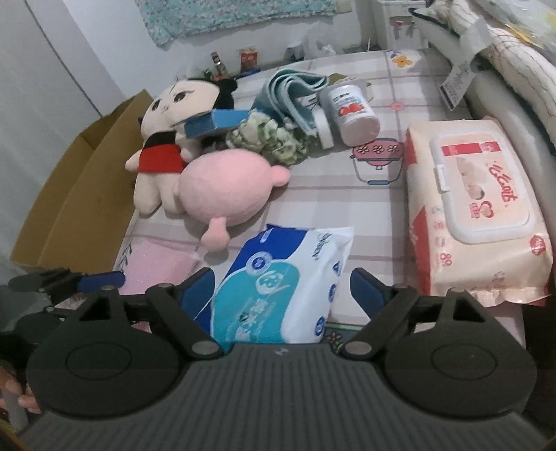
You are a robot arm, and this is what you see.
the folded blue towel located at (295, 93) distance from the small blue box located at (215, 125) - 9.7 cm
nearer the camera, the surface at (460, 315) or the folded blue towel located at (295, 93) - the surface at (460, 315)
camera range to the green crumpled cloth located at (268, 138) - 26.3 cm
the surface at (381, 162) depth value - 26.5 cm
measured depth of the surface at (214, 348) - 6.1 cm
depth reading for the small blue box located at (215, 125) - 25.9 cm
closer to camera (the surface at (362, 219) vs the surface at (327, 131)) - the surface at (362, 219)
